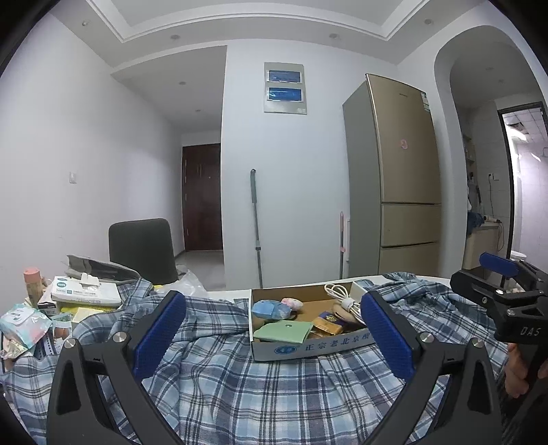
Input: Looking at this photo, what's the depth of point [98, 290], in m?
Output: 0.327 meters
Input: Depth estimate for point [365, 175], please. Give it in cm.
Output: 122.9 centimeters
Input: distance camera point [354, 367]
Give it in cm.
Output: 23.8 centimeters
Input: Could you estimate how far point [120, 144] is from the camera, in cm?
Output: 173.9 centimeters
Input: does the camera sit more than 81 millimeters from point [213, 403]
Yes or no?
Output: yes
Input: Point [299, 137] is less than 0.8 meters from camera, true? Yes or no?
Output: no
